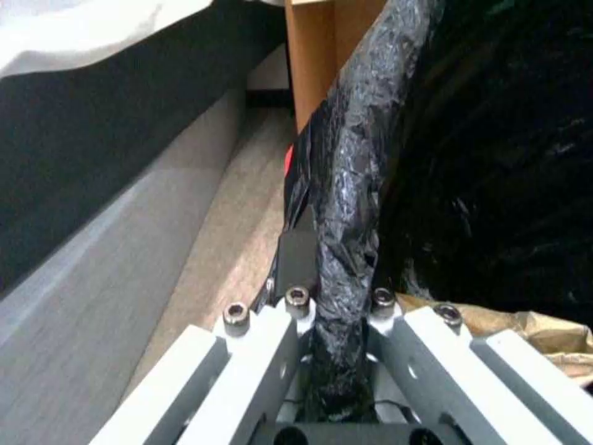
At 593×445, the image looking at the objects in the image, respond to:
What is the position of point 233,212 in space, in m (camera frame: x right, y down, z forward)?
(-0.138, -0.019, 0.640)

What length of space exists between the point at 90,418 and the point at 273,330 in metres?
0.372

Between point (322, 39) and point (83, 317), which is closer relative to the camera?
point (83, 317)

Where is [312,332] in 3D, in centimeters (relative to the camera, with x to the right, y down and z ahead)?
(0.4, 2.5, 9.2)

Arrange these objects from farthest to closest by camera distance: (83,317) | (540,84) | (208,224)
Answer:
(208,224), (83,317), (540,84)

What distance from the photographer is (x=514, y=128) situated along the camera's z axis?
0.182 metres

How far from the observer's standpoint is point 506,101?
174 mm

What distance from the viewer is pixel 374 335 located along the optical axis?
9.3cm

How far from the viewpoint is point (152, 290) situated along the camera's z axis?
440 mm

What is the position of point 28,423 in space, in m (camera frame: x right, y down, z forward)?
(-0.248, 0.136, 0.273)

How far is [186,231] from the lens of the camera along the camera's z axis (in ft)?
1.770

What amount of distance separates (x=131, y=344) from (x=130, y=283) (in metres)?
0.062

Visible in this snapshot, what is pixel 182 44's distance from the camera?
0.414 meters

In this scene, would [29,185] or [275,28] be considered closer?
[29,185]

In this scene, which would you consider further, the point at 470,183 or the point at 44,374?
the point at 44,374

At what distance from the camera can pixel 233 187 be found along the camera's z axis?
709mm

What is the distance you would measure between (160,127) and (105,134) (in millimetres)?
88

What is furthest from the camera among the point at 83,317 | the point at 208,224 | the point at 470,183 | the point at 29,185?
the point at 208,224

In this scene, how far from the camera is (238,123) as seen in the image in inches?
34.71

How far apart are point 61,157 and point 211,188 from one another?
0.374 metres

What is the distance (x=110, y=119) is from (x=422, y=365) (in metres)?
0.378

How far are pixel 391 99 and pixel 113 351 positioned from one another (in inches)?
15.70

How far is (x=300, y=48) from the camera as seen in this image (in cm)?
60.7
